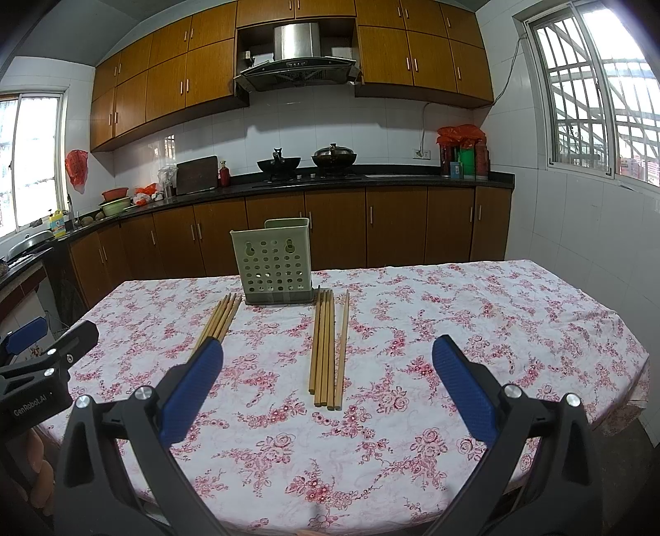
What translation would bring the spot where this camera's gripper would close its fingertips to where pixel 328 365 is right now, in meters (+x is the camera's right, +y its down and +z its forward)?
(0.000, 0.086, 0.177)

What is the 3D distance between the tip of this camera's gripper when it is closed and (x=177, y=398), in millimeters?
81

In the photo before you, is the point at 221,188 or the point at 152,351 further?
the point at 221,188

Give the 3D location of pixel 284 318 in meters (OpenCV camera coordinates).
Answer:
(-0.075, 0.083, 0.420)

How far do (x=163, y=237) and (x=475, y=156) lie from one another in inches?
100.51

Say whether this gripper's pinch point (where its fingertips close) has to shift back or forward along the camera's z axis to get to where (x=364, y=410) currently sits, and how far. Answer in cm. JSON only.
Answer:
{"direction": "forward", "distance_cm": 11.2}

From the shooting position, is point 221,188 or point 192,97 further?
point 221,188

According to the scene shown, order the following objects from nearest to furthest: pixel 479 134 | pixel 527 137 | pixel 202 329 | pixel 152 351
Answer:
pixel 152 351 < pixel 202 329 < pixel 527 137 < pixel 479 134

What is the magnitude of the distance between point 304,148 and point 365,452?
2.101 m

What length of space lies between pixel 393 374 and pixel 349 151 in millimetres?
1654

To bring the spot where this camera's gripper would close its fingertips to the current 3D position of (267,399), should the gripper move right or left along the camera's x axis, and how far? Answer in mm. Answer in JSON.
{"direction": "left", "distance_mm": 71}

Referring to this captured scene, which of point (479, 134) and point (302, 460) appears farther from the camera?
point (479, 134)

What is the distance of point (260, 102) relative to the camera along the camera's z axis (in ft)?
5.762

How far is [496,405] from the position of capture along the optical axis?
0.059 m

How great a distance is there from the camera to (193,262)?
65.27 inches

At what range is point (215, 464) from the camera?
0.173m

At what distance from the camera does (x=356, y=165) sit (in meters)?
1.988

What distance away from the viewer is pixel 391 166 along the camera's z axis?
6.533 feet

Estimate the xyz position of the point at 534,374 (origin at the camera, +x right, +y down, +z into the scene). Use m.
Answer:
(0.279, 0.142, 0.236)

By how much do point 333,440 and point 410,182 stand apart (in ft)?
5.169

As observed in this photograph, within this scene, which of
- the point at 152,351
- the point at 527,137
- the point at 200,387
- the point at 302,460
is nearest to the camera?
the point at 200,387

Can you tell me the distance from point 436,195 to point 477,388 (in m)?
1.695

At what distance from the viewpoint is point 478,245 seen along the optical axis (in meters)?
1.665

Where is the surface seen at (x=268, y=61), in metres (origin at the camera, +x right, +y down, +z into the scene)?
(-0.409, -1.412, 1.258)

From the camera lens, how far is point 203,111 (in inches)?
62.61

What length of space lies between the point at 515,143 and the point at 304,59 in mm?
1632

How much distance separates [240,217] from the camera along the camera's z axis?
1.557 meters
